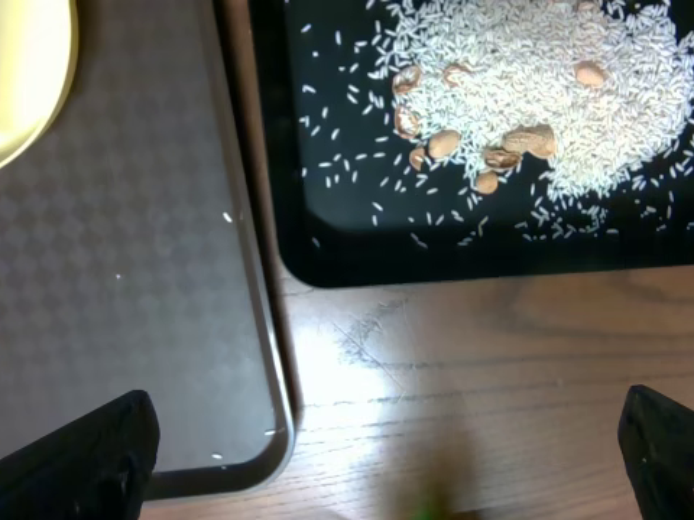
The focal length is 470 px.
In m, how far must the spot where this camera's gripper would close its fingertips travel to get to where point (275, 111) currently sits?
0.198

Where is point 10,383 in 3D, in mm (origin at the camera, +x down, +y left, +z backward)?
(82, 221, -324)

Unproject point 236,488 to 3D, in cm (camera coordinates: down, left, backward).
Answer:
(15.3, 7.3, -31.8)

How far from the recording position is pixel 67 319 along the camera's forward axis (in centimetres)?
31.0

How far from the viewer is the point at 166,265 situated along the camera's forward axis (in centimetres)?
29.6

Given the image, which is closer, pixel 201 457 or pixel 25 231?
pixel 25 231

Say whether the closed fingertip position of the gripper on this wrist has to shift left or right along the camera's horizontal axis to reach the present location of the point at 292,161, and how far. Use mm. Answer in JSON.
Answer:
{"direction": "left", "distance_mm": 37}

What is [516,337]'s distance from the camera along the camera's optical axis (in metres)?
0.294

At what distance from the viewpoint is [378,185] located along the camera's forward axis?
0.274 m

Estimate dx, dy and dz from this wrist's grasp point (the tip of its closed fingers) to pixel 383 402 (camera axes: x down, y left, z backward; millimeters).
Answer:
(60, -19, -217)

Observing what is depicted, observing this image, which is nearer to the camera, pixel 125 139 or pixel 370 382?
pixel 125 139

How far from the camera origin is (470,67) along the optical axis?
0.253 meters

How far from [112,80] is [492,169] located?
223 millimetres

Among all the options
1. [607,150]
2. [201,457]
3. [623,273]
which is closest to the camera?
[607,150]

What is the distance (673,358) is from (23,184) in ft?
1.373

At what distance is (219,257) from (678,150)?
0.913 feet

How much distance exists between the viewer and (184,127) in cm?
27.6

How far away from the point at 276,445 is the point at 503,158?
0.234 m

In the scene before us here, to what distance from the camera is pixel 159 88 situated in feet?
0.892

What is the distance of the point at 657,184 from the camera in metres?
0.261

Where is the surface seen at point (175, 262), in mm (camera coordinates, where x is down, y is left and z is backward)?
(1, 104, -295)

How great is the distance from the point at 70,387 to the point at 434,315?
9.64 inches

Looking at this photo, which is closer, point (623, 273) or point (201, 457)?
point (623, 273)

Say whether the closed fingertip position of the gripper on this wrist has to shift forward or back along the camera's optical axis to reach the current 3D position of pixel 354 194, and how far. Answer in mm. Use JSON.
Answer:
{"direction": "forward", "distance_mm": 182}

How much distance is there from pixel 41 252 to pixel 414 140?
0.238m

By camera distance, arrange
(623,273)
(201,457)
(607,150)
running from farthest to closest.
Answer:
(201,457) > (623,273) > (607,150)

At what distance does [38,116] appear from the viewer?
27.8 cm
